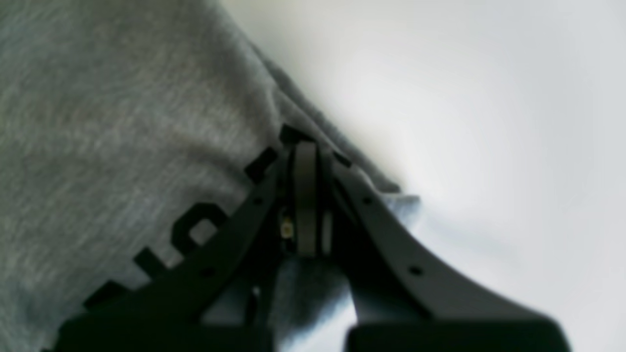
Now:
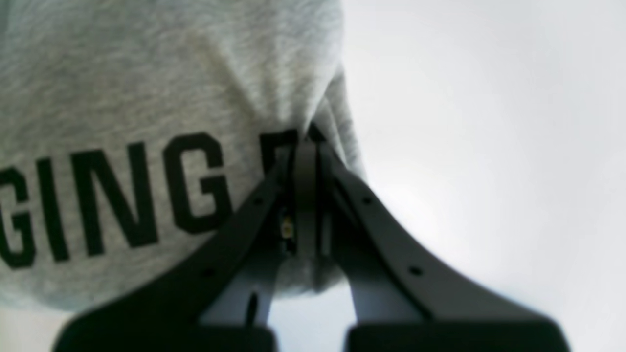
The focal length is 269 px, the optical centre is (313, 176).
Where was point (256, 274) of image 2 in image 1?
on the gripper
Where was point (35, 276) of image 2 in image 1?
out of view
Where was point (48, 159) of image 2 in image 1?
out of view
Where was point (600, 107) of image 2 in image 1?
out of view
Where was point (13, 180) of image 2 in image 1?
out of view
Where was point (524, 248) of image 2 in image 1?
out of view
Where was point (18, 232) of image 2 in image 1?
out of view
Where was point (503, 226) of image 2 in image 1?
out of view
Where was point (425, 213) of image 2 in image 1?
out of view
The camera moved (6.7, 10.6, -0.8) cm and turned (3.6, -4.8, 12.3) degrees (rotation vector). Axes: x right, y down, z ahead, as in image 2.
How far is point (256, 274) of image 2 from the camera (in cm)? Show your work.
Same point in image 1: it moves with the camera, so can't triangulate
Estimated depth ≈ 7.2 cm
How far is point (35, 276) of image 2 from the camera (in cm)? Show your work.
Same point in image 1: out of view, so can't triangulate
Estimated depth ≈ 10.8 cm
